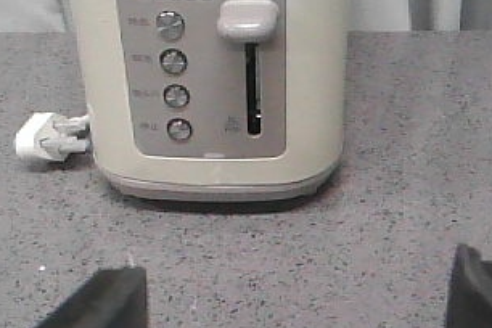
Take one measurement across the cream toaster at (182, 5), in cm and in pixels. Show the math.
Real span ≈ 14.0 cm
Endpoints: (71, 5), (346, 5)
Span in pixels = 346 − 71 = 275 px
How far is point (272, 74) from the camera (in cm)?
40.8
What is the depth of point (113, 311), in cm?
9.9
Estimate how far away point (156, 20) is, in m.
0.390
